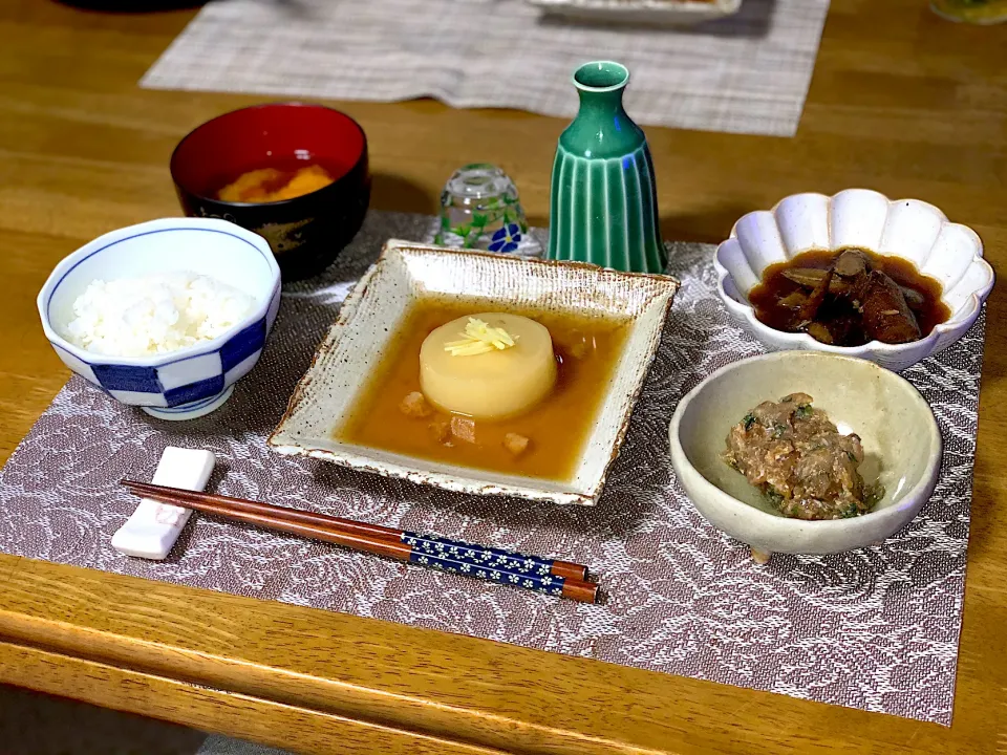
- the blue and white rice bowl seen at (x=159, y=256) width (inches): 4.7
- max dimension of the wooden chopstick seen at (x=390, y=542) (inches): 8.7
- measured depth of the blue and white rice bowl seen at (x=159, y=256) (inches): 34.2
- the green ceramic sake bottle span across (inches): 2.1
